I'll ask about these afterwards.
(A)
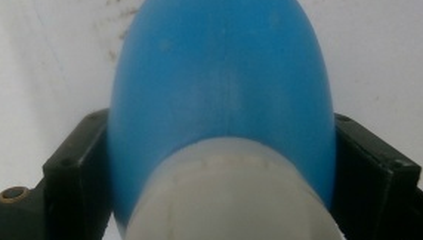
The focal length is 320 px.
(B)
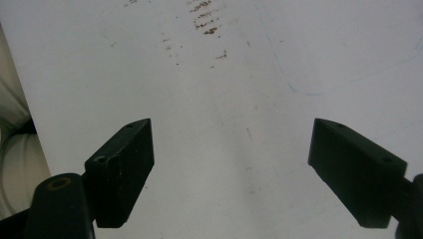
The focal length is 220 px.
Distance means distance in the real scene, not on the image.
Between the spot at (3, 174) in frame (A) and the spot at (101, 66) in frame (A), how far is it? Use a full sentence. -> The actual distance between the spot at (101, 66) in frame (A) and the spot at (3, 174) in frame (A) is close to 4.7 in.
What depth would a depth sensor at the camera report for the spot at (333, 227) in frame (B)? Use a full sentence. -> The estimated depth of the spot at (333, 227) in frame (B) from the camera is 9.6 in.
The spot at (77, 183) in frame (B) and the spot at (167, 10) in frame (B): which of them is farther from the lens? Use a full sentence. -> Between the spot at (77, 183) in frame (B) and the spot at (167, 10) in frame (B), the object deeper in the scene is the spot at (167, 10) in frame (B).
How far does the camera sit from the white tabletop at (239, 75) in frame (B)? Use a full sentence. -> The camera is separated from the white tabletop at (239, 75) in frame (B) by 10.0 in.
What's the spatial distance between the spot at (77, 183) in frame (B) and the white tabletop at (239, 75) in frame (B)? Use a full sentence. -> Going straight from the spot at (77, 183) in frame (B) to the white tabletop at (239, 75) in frame (B) covers 8.5 in.
